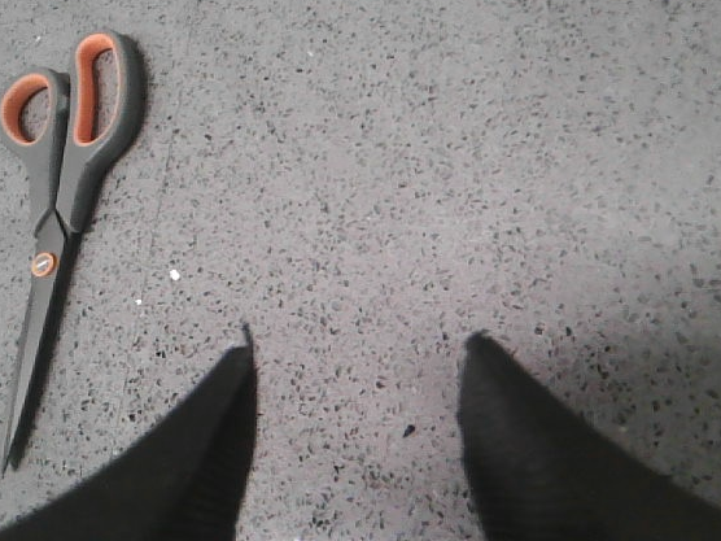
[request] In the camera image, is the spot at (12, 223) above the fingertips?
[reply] yes
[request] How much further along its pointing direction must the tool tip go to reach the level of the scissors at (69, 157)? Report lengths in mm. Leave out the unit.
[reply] 183
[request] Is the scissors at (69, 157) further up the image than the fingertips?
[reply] yes
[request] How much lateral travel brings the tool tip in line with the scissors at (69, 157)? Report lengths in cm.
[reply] 13.1 left
